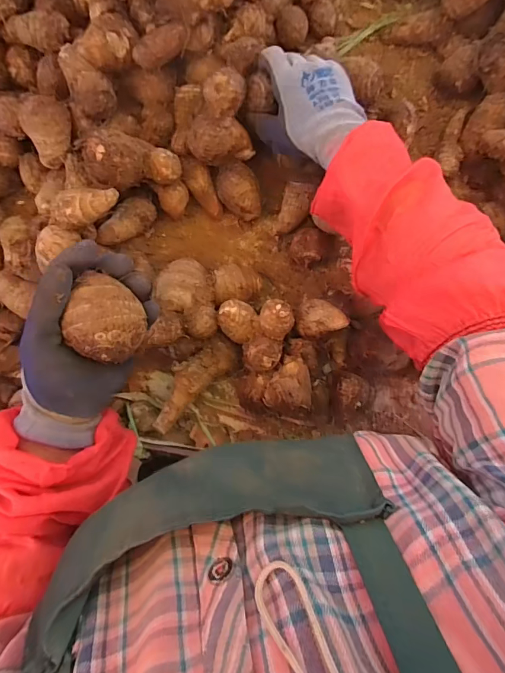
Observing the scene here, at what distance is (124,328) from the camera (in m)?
0.33

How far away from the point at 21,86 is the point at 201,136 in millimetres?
251

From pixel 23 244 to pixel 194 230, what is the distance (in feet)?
0.61

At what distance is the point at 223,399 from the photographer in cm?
47.4

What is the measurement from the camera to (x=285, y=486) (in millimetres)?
263

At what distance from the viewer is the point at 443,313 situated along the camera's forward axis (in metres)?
0.32

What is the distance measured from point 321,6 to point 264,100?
183 millimetres

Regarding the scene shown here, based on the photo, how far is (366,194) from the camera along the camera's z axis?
1.199ft

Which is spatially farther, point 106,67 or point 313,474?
point 106,67

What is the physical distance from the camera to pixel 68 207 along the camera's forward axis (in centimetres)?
41.8

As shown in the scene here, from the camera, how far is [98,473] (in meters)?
0.34

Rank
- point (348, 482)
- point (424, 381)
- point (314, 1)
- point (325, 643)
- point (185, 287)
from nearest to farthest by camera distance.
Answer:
point (325, 643) → point (348, 482) → point (424, 381) → point (185, 287) → point (314, 1)

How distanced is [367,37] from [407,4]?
0.230 feet

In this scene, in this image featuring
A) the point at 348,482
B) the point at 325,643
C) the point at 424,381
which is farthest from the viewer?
the point at 424,381

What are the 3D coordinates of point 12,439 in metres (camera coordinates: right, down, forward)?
(-0.189, 0.081, 0.335)

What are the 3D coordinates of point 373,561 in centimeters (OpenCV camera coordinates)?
(6.1, 11.3, 21.3)

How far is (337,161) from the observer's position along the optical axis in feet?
1.23

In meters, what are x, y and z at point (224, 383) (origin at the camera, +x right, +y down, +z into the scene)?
(-0.032, 0.053, 0.476)

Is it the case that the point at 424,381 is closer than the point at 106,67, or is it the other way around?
the point at 424,381

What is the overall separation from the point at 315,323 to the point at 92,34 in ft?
1.28

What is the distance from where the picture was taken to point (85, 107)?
18.26 inches

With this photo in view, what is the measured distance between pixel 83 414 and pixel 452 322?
11.99 inches

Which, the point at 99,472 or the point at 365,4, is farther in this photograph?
the point at 365,4
